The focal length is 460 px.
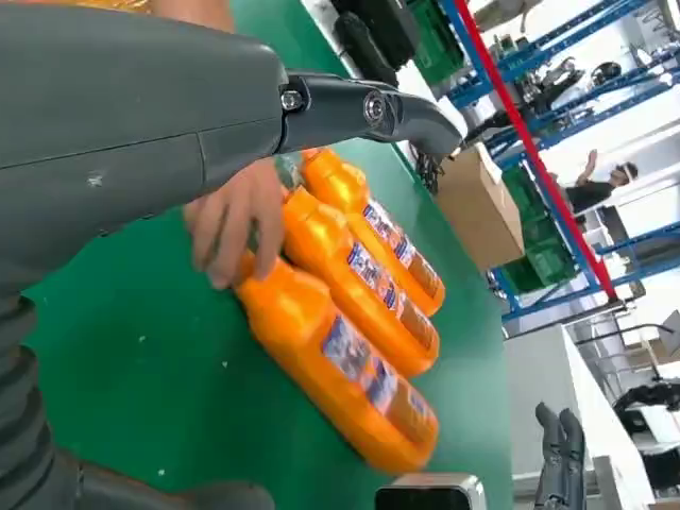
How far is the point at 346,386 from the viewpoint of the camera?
0.405 metres

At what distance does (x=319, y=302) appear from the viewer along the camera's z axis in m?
0.387

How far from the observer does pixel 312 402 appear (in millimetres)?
430

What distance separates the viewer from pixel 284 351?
38.3 centimetres

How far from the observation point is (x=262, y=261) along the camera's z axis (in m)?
0.367

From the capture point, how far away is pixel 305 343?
37.8 centimetres

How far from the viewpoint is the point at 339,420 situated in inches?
16.63
